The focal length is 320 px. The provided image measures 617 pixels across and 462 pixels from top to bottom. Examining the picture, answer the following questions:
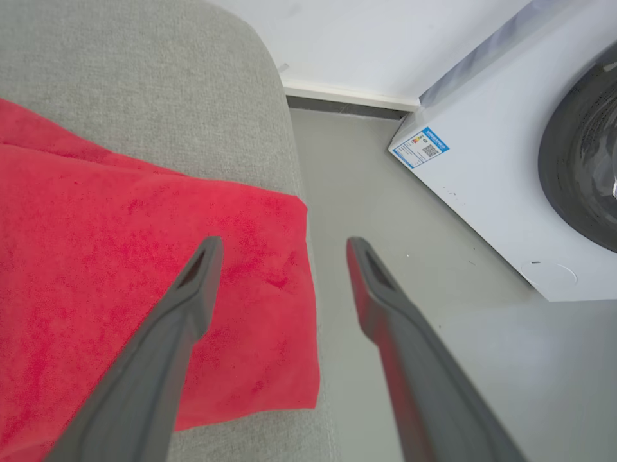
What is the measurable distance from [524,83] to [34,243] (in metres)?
0.679

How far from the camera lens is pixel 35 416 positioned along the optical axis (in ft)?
0.387

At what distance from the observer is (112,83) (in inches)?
7.92

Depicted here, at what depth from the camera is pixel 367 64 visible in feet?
2.015

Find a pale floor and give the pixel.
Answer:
[448, 321]

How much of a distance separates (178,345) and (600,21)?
0.649m

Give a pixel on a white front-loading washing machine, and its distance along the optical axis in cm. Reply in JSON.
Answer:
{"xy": [513, 179], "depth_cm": 68.1}

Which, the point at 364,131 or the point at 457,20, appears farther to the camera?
the point at 364,131

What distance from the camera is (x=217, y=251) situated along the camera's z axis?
99 mm

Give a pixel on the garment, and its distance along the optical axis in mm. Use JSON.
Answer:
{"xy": [63, 256], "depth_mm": 136}

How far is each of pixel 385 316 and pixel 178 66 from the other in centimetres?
24.6

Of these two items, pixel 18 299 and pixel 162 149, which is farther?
pixel 162 149

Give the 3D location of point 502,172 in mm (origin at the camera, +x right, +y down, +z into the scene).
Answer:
(403, -122, 685)

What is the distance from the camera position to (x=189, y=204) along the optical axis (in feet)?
0.585

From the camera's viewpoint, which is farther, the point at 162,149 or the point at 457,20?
the point at 457,20

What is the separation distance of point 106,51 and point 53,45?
0.108ft

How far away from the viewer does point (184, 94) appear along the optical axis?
228 millimetres

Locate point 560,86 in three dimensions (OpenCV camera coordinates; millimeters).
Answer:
(401, -230, 517)

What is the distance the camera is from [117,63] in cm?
20.8

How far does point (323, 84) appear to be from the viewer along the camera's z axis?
0.640 meters
